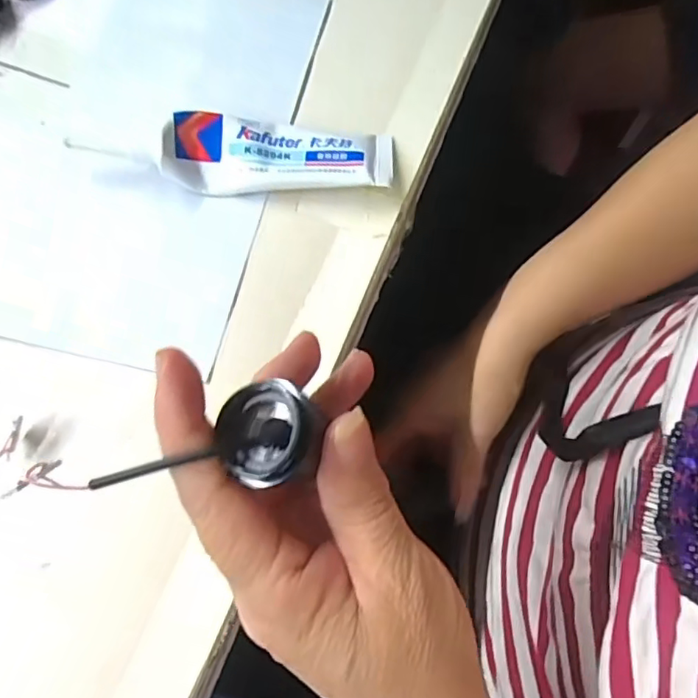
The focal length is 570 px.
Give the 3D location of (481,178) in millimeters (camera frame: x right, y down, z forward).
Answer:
(150, -192, 634)

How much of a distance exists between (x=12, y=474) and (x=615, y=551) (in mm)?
256

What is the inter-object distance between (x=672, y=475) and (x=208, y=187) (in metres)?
0.234

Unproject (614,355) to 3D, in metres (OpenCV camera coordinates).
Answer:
(0.158, 0.004, 0.332)

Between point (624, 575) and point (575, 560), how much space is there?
0.184 feet

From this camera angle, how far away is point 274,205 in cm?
27.6

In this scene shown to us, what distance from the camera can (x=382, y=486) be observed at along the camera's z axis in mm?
166

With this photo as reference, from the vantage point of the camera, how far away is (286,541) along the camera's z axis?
0.157 m

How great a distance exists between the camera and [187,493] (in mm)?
150

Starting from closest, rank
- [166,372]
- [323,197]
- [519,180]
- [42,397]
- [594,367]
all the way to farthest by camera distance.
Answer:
1. [166,372]
2. [42,397]
3. [323,197]
4. [594,367]
5. [519,180]

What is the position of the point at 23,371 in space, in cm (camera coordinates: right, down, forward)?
(-13.9, 1.0, 24.9)

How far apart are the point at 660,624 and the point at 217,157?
0.261 metres

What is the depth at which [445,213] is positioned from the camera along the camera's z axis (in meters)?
0.649

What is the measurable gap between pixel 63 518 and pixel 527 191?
0.571 meters

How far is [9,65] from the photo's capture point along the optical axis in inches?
11.98

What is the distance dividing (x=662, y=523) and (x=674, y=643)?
0.038m

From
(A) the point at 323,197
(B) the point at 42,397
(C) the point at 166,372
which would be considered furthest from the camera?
(A) the point at 323,197

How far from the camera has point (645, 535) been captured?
20.0cm

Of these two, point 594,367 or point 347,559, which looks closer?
point 347,559

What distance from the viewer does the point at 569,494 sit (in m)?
0.277

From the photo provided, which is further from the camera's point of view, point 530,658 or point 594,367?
point 594,367

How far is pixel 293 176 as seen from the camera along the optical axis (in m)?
0.267
